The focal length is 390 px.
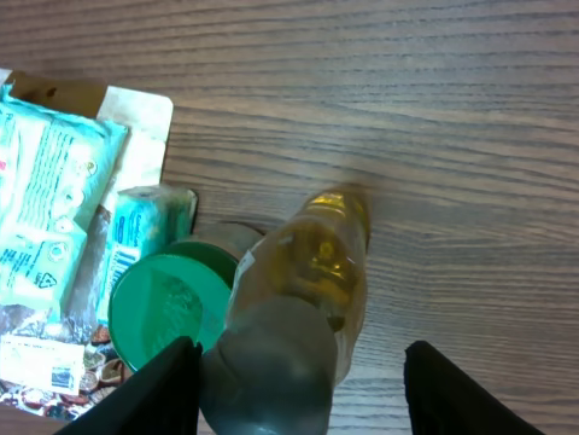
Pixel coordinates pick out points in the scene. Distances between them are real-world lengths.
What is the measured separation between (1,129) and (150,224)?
0.104 meters

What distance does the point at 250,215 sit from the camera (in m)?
0.250

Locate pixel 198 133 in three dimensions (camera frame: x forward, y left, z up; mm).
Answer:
(248, 57, 53)

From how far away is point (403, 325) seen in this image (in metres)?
0.241

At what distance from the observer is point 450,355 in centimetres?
23.8

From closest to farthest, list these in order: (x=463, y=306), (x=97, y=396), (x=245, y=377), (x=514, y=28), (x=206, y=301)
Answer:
(x=245, y=377)
(x=206, y=301)
(x=514, y=28)
(x=463, y=306)
(x=97, y=396)

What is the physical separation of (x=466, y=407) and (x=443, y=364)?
14 millimetres

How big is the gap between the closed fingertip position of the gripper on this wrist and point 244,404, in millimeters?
21

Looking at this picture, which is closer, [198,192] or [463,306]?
[463,306]

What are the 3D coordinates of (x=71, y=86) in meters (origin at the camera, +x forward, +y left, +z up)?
(0.259, 0.140, 0.084)

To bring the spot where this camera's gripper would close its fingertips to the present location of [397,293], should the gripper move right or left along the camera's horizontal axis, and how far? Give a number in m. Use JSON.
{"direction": "right", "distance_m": 0.062}

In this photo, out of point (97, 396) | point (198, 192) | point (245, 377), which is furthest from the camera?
point (97, 396)

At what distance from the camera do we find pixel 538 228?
0.217 meters

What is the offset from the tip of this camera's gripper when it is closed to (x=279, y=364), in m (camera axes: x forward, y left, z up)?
(-0.014, 0.007, 0.004)

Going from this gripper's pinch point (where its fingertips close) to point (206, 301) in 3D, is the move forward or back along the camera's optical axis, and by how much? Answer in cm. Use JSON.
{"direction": "forward", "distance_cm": 7.8}

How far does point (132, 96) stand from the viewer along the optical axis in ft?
0.826

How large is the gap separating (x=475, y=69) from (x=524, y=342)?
16.3 centimetres

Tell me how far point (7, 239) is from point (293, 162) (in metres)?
0.173

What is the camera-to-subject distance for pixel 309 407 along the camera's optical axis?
82mm

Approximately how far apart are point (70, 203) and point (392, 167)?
0.621 feet

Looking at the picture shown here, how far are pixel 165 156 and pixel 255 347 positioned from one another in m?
0.198

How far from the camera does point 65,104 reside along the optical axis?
0.837 feet

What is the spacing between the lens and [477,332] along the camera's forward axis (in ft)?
0.762

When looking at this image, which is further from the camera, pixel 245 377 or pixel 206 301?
pixel 206 301

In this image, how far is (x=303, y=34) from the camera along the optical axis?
0.227 metres

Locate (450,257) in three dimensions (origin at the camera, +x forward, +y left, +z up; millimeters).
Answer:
(229, -97, -24)

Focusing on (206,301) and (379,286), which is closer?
(206,301)
